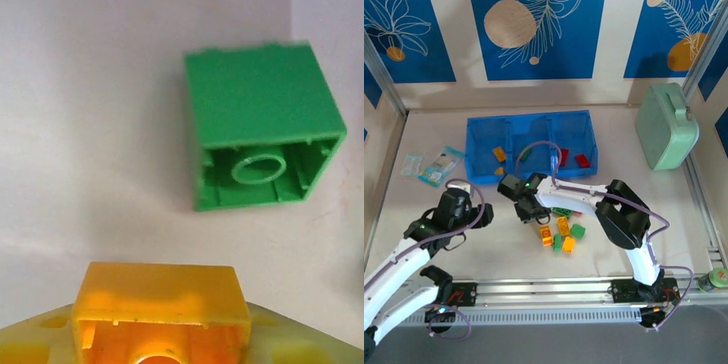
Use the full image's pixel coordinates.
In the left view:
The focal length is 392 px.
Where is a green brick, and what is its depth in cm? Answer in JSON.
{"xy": [261, 125], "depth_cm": 8.2}
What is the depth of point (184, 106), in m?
0.109
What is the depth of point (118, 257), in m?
0.121
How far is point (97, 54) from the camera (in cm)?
10.5
